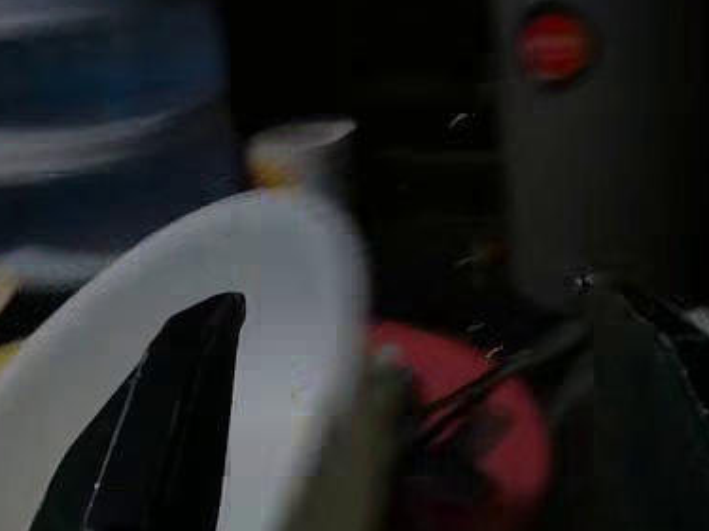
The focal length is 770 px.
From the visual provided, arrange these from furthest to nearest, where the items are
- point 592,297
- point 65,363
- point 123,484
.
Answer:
point 65,363 → point 592,297 → point 123,484

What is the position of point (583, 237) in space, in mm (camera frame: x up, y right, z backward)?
(16, 123, -406)

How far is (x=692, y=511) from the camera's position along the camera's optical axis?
0.08 meters

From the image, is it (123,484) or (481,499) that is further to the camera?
(481,499)

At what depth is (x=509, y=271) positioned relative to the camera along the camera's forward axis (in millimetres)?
500

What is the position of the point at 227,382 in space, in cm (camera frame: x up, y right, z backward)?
(-1.4, -1.6, -9.4)

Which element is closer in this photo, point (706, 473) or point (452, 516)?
point (706, 473)

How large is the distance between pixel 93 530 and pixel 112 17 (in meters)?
0.46

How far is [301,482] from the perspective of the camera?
0.12m

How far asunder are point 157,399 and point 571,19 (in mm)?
332

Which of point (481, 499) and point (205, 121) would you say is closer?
point (481, 499)

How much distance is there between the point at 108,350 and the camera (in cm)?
22.5

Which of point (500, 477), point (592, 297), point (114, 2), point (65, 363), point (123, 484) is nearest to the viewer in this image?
point (123, 484)

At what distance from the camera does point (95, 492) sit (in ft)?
0.24

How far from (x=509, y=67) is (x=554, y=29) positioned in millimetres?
36

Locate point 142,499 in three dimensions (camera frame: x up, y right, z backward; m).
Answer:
(-0.021, -0.019, -0.069)

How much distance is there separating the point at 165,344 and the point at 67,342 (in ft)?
0.49

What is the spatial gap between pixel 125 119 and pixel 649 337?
0.46 meters

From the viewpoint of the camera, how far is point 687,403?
7.9 centimetres

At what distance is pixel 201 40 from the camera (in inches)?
21.66

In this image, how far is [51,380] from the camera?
223 mm

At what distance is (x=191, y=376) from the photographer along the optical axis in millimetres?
84
